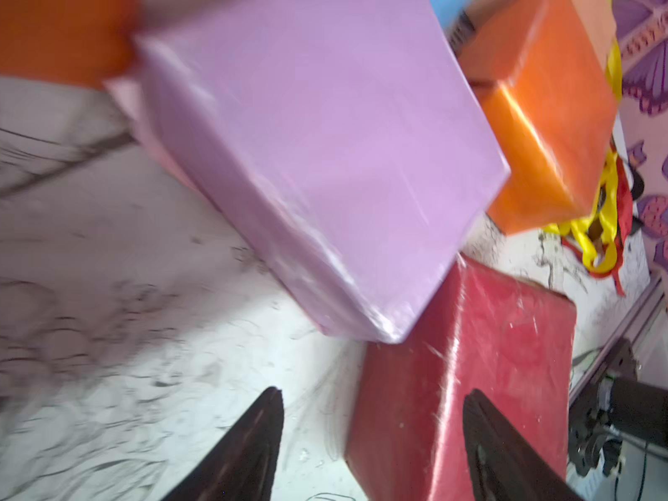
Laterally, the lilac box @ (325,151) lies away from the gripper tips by 1.9cm to the left.
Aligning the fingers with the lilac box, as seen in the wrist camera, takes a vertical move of 6.9cm up.
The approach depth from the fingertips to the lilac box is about 5.0cm.
